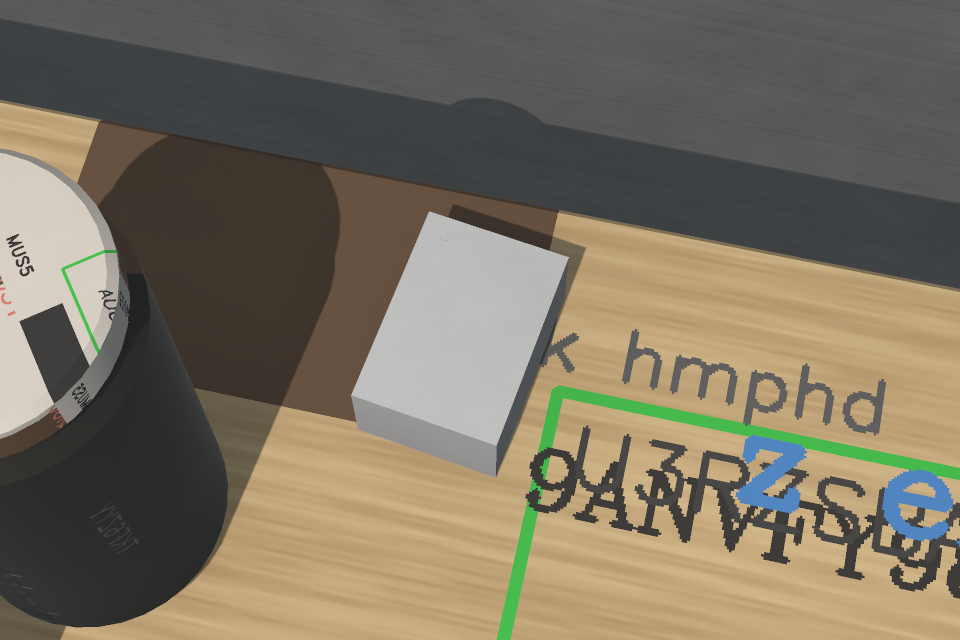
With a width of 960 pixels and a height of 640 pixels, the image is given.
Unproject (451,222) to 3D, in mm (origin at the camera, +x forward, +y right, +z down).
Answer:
(466, -8, -26)

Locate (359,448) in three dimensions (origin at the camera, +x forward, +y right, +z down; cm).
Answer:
(46.9, -3.3, 3.5)

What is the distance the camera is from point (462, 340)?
17.82 inches

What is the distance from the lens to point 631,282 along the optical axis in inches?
19.22

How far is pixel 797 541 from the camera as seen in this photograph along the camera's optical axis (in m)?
0.458

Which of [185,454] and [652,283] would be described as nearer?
[185,454]

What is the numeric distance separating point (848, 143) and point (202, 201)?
49.8 centimetres

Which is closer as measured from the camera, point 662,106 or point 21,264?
point 21,264

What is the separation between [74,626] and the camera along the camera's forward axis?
1.452 feet

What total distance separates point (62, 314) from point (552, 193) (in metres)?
0.720

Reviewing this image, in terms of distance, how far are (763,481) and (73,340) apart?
21.0 cm

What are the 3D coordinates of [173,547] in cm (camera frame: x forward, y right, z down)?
(42.1, -7.5, 5.6)

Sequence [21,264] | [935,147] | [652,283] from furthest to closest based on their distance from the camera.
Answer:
[935,147] → [652,283] → [21,264]

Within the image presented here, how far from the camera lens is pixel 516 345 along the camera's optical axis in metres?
0.452

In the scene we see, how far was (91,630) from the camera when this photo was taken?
44.9 centimetres

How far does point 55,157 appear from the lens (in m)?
0.504

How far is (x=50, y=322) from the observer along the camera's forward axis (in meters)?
0.329

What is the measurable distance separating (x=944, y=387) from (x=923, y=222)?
513 mm

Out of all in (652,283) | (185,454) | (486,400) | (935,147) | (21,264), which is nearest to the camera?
(21,264)

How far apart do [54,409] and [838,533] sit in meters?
0.224

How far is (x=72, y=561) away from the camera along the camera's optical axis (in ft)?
1.278

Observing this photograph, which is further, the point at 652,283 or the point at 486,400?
the point at 652,283

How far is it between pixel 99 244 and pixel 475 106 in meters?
0.638
